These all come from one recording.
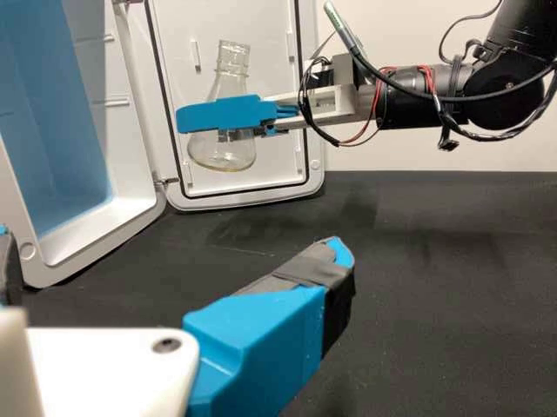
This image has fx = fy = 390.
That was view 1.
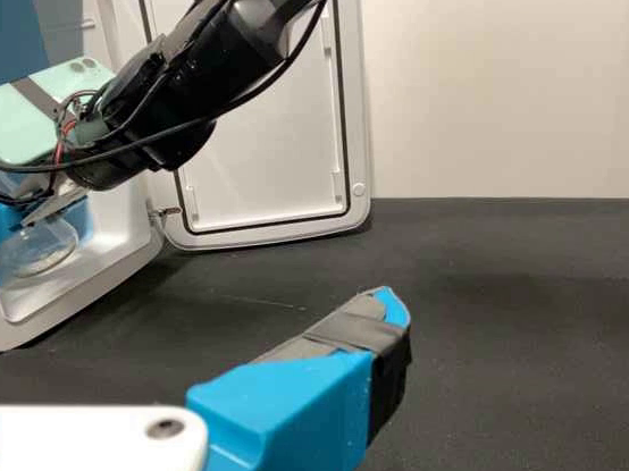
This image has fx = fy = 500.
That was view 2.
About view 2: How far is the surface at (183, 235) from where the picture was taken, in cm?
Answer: Roughly 64.2 centimetres.
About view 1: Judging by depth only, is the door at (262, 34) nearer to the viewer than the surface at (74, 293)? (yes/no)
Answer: no
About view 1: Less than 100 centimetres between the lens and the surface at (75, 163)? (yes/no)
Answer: yes
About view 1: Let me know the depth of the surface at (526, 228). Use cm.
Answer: The camera is 49.5 centimetres from the surface at (526, 228).
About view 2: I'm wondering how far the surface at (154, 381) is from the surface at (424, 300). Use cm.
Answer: Close to 25.0 centimetres.
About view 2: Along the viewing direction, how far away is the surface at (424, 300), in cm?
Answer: 48.0 centimetres from the camera.
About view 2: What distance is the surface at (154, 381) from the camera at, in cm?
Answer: Roughly 39.1 centimetres from the viewpoint.
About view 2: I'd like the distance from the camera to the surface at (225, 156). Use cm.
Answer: It's roughly 62.8 centimetres from the lens.
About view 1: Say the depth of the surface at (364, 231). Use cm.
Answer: Maybe 52.5 centimetres.
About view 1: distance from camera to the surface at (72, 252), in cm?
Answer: I'd say 48.5 centimetres.
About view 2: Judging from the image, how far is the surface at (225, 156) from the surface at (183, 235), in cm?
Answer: About 11.4 centimetres.
